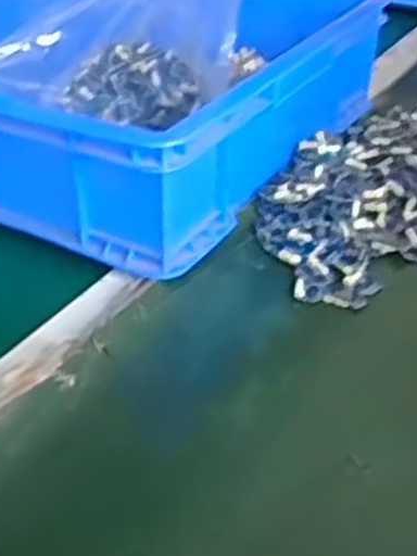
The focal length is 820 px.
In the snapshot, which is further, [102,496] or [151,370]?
[151,370]

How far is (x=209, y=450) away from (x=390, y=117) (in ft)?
1.625

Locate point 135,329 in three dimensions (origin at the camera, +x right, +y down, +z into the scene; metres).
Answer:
(-0.051, 0.036, 0.569)

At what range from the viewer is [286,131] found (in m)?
0.763

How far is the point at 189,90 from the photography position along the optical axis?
30.10 inches

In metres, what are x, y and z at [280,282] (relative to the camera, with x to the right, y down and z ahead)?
(0.054, 0.004, 0.636)

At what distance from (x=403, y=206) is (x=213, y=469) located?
1.037 ft

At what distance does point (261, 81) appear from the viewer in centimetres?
66.1

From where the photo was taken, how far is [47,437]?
0.485 meters

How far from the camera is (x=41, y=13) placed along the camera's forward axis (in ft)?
2.097

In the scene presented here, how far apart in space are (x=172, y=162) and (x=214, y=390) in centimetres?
15.7

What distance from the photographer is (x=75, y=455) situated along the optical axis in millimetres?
479

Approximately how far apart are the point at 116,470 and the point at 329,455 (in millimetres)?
126

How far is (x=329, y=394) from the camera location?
0.539 metres

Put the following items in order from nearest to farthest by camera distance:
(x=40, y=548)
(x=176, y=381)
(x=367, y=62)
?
(x=40, y=548) → (x=176, y=381) → (x=367, y=62)

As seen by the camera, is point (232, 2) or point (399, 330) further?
point (232, 2)

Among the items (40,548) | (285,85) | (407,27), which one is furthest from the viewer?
(407,27)

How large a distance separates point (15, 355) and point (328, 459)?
216 millimetres

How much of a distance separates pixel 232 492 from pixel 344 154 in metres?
0.379

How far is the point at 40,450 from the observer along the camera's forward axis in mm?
477

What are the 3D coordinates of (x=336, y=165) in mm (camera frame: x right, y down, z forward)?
(111, -99, 740)

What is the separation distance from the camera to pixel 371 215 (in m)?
0.691
